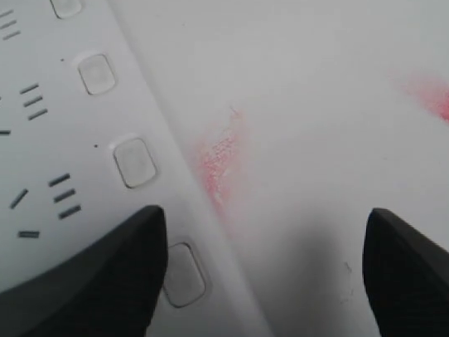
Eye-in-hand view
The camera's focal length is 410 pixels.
How should I move — left/right, up/down — so the gripper aims at the switch at (134, 163)?
(1) right: 4 cm; up: 2 cm (2) left: 4 cm; up: 2 cm
(2)
Depth to the switch at (134, 163), please.
(1) 7 cm (2) 28 cm (3) 14 cm
(3)
